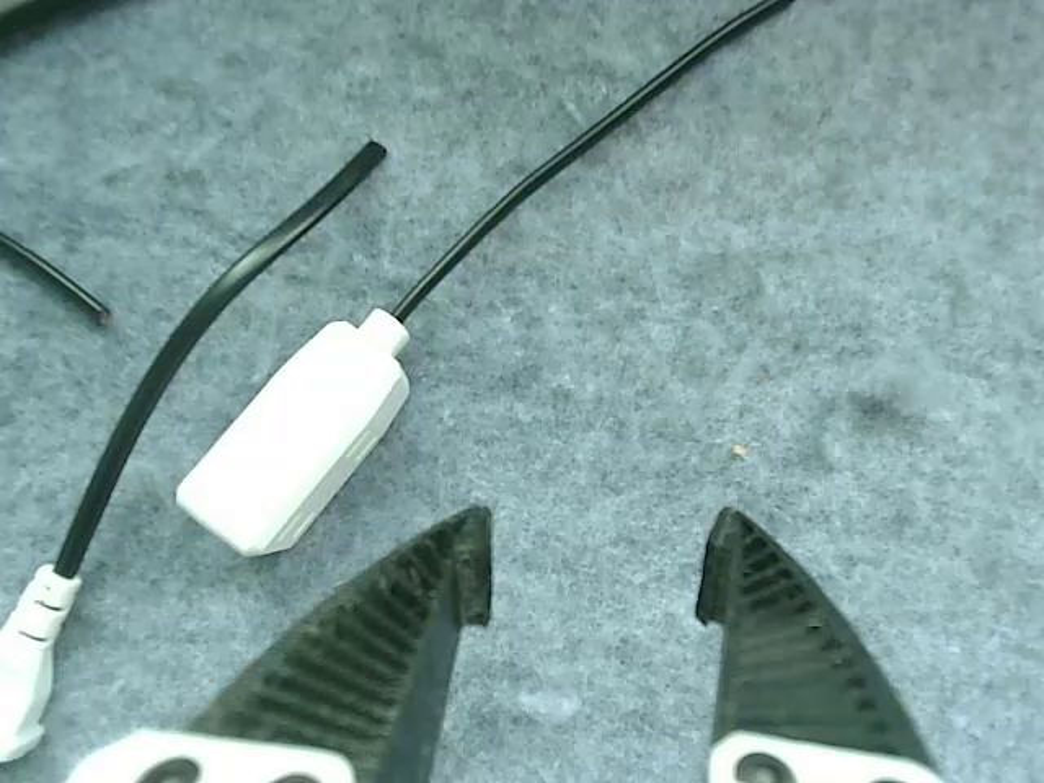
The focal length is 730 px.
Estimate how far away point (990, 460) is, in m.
0.179
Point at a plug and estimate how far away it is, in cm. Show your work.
Pixel: (310, 428)
Edges: (218, 535), (400, 324)
Size in pixels = sqrt((400 - 218)^2 + (535 - 324)^2) = 279 px
Physical size: about 5.6 cm
Distance = focal length * physical size / size in pixels = 730 * 5.6 / 279 = 14.7 cm
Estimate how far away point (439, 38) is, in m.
0.184
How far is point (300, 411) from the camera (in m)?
0.148
